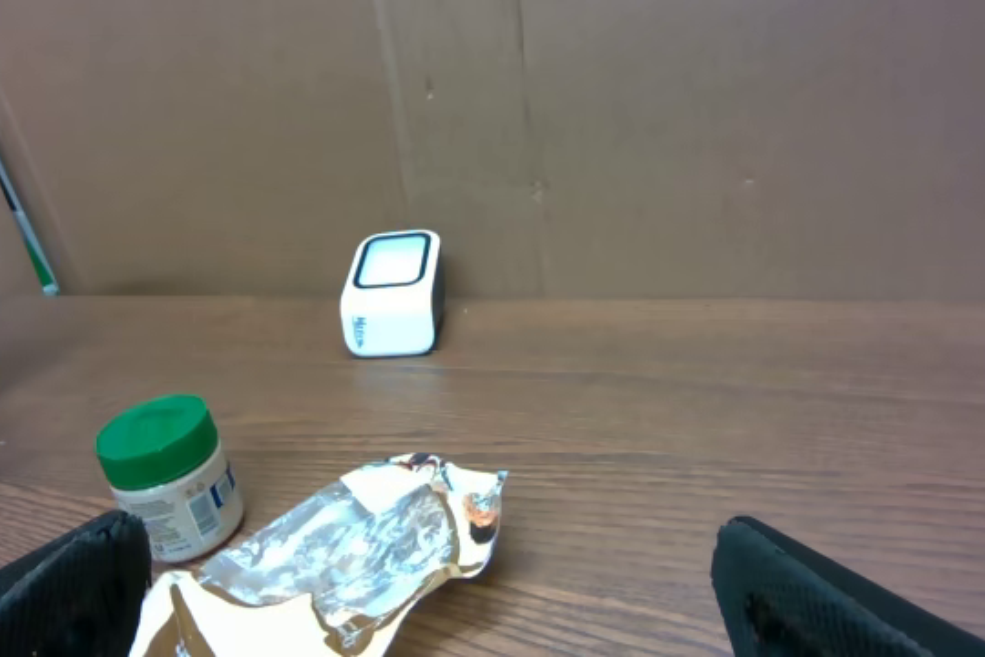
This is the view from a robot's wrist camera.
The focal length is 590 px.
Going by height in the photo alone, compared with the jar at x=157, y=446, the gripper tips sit lower.
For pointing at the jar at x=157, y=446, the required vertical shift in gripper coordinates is down.
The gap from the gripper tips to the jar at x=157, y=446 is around 28 centimetres.
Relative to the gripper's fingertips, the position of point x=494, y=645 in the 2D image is lower.
